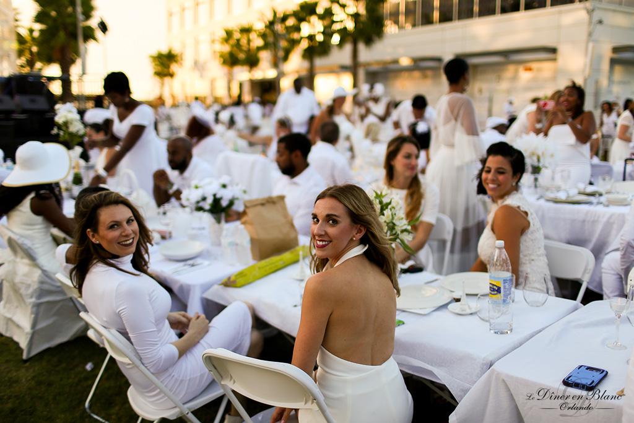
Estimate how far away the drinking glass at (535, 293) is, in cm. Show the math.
Opposite edges: (529, 273), (529, 305)
True size ≈ 15.7 cm
Size in the image = 305 − 273 = 32 px
Focal length ≈ 520 px
Distance = focal length × true size ÷ size in the image = 520 × 15.7 ÷ 32 = 255.1 cm
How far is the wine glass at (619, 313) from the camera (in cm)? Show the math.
Opposite edges: (619, 297), (615, 349)
True size ≈ 20.2 cm
Size in the image = √((619 − 615)² + (349 − 297)²) = 52 px
Distance = focal length × true size ÷ size in the image = 520 × 20.2 ÷ 52 = 202.0 cm
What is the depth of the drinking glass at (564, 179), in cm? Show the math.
Opposite edges: (563, 168), (563, 188)
True size ≈ 19.9 cm
Size in the image = 188 − 168 = 20 px
Distance = focal length × true size ÷ size in the image = 520 × 19.9 ÷ 20 = 517.4 cm
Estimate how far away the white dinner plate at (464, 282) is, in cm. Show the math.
Opposite edges: (440, 283), (488, 283)
True size ≈ 26.2 cm
Size in the image = 488 − 440 = 48 px
Distance = focal length × true size ÷ size in the image = 520 × 26.2 ÷ 48 = 283.8 cm
